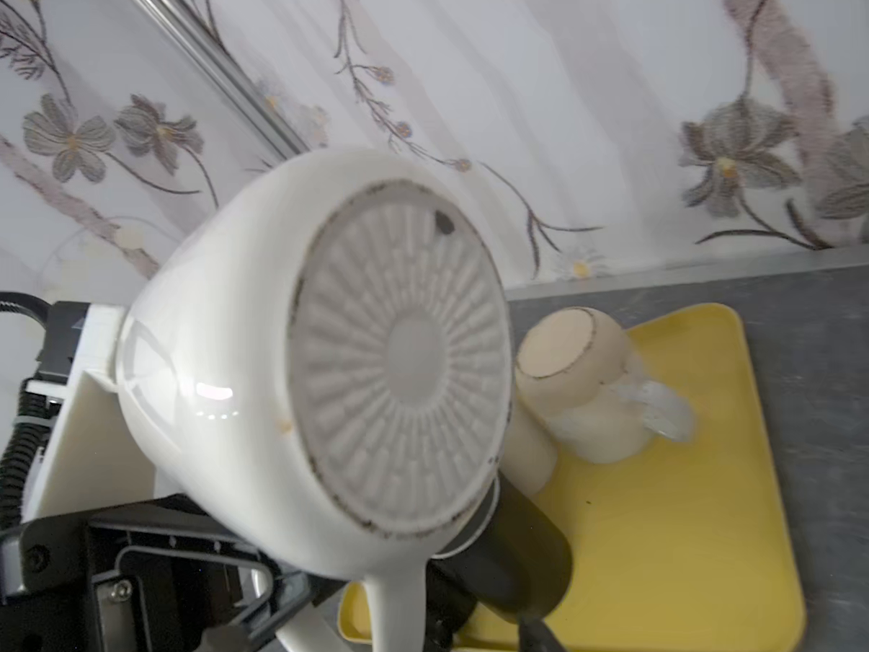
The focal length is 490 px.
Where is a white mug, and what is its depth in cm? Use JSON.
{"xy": [310, 364], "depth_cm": 8.8}
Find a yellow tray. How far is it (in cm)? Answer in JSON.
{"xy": [685, 596], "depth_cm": 30.0}
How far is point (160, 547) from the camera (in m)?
0.158
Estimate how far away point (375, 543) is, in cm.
9.8
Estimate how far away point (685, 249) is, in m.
0.485
